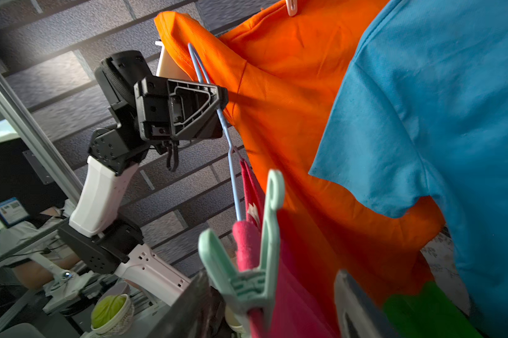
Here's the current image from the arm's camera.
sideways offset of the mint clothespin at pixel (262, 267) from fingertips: Left by 0.4 centimeters.
